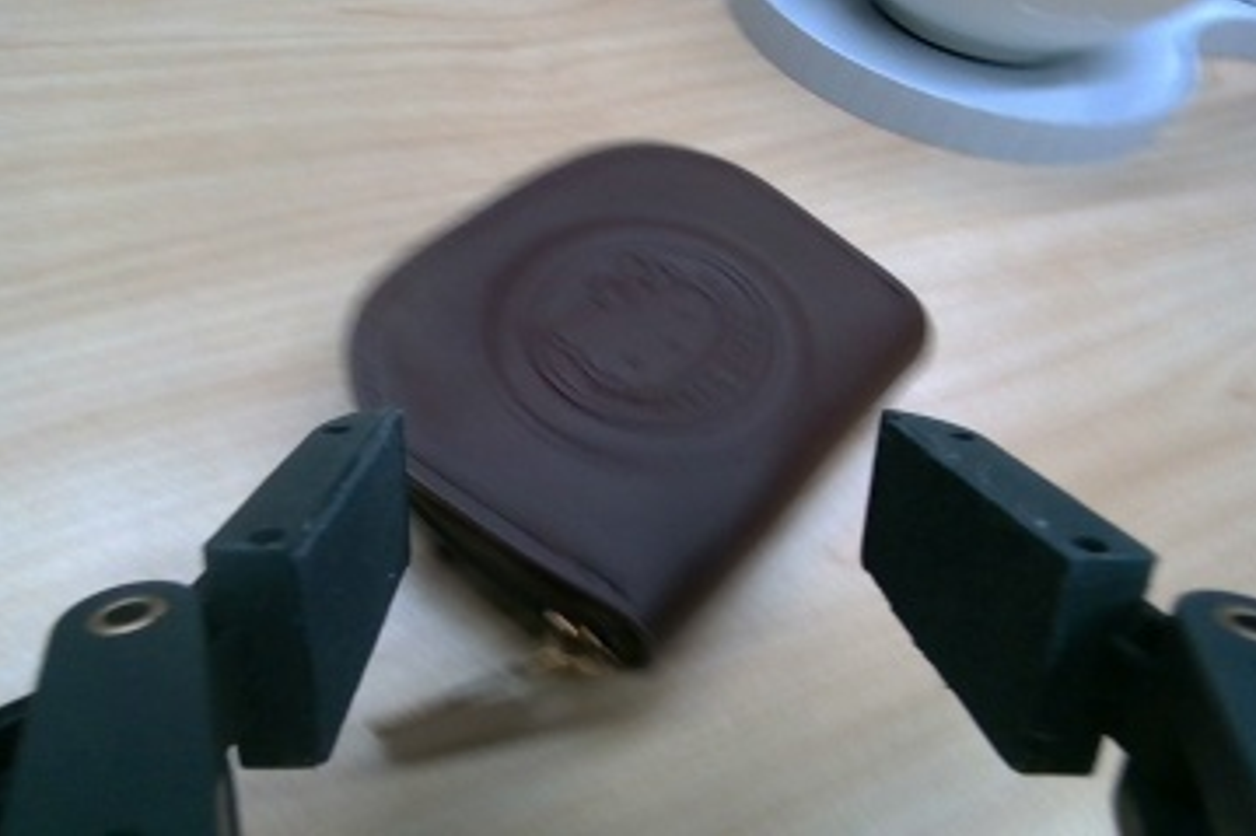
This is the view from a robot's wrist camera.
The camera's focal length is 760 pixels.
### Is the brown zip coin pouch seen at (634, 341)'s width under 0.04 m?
No.

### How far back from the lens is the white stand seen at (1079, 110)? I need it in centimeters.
24.3 cm.

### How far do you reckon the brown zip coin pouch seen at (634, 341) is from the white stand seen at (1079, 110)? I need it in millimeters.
201 mm.

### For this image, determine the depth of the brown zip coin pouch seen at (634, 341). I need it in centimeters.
14.3 cm.

